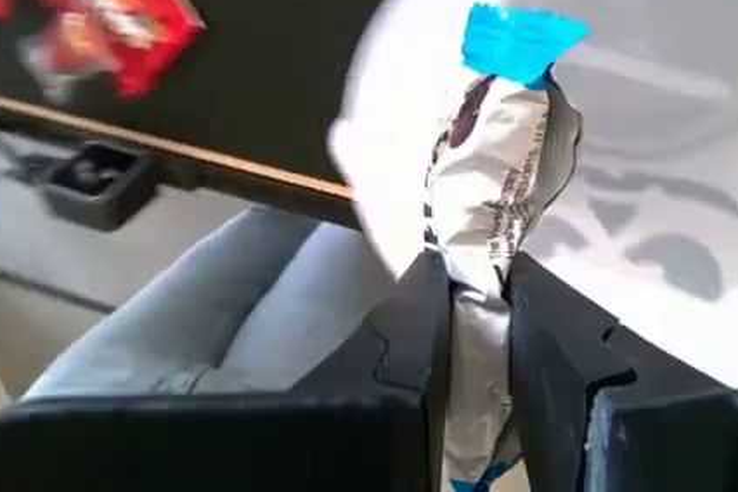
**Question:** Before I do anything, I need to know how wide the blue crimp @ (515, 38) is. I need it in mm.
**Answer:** roughly 16 millimetres

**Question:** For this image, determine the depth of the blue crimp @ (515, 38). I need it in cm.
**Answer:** roughly 9.2 centimetres

